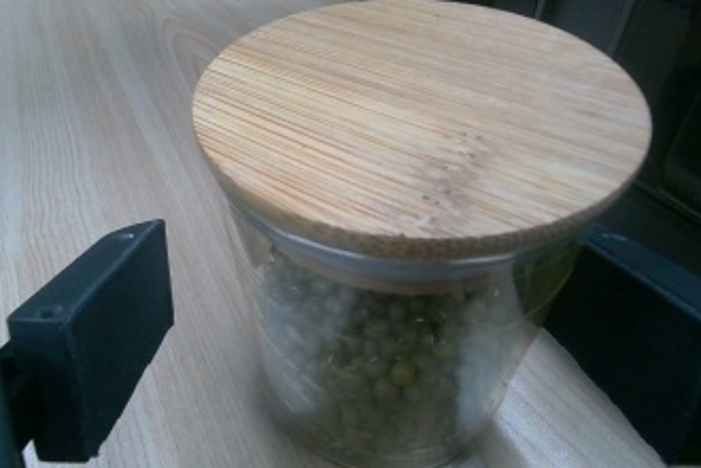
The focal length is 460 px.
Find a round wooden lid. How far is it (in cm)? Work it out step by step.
Pixel: (423, 130)
Edge pixels: (196, 129), (648, 129)
Size in pixels = 648 - 196 = 452 px
Physical size ≈ 8.9 cm
Depth = focal length * physical size / size in pixels = 460 * 8.9 / 452 = 9.1 cm
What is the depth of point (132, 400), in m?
0.16
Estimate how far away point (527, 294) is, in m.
0.09
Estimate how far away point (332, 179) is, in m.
0.08
